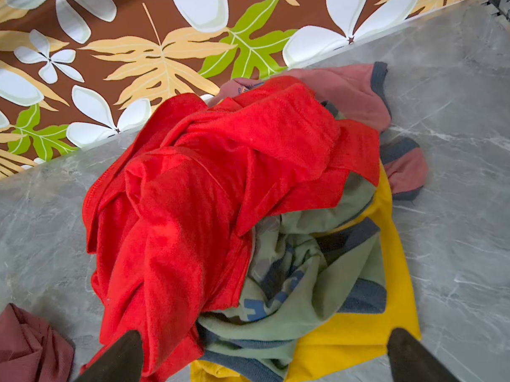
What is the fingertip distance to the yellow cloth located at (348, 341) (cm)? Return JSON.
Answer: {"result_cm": 18.3}
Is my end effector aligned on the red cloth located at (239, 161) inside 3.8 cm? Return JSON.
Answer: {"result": true}
